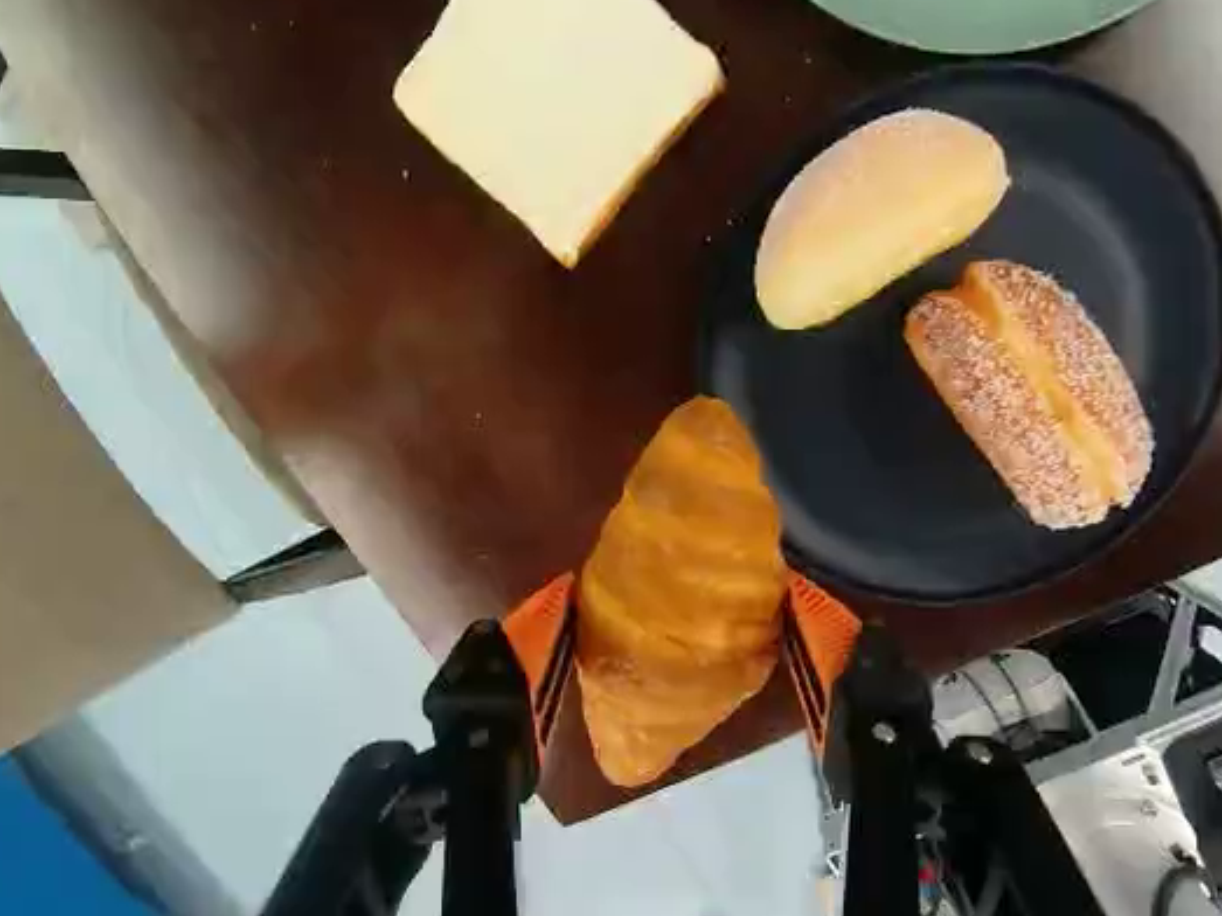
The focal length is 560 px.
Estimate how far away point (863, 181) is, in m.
0.22
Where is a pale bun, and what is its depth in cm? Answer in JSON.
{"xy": [879, 204], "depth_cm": 22.1}
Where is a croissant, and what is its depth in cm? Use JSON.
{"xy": [678, 557], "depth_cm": 15.8}
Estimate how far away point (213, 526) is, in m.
1.19
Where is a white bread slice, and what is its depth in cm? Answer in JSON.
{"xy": [559, 85], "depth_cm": 25.2}
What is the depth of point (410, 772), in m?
0.12
